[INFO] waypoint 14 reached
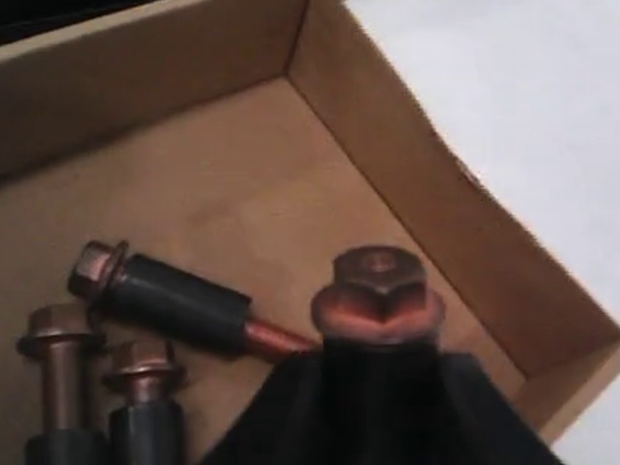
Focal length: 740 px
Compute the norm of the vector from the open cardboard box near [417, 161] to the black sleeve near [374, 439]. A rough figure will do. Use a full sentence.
The actual distance between the open cardboard box near [417, 161] and the black sleeve near [374, 439] is close to 0.13 metres.
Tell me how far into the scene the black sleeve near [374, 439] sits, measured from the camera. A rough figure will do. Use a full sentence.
The depth of the black sleeve near [374, 439] is 0.10 metres.
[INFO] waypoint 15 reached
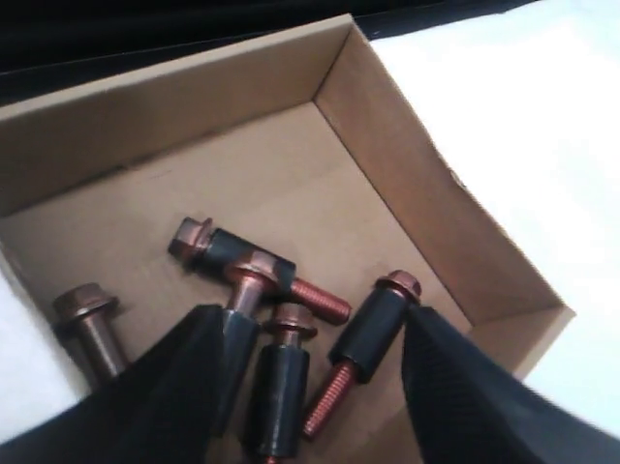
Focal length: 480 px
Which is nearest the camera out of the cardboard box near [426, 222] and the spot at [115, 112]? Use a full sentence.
From the camera's viewpoint, the closer of the cardboard box near [426, 222] and the spot at [115, 112] is the spot at [115, 112].
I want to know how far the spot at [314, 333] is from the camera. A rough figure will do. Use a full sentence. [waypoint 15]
The spot at [314, 333] lies at roughly 0.18 metres from the camera.
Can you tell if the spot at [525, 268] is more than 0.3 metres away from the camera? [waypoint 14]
no
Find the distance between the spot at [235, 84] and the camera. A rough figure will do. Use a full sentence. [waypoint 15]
The spot at [235, 84] appears at a camera distance of 0.18 metres.
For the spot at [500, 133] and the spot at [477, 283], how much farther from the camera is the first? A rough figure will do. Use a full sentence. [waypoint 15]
The depth offset of the spot at [500, 133] relative to the spot at [477, 283] is 0.08 metres.
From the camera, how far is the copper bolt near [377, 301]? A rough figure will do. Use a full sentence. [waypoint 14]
The copper bolt near [377, 301] lies at roughly 0.10 metres from the camera.
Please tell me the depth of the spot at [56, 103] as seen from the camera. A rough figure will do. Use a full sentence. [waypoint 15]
The spot at [56, 103] lies at roughly 0.13 metres from the camera.
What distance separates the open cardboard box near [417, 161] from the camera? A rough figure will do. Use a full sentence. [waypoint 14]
From the lens, the open cardboard box near [417, 161] is about 0.22 metres away.
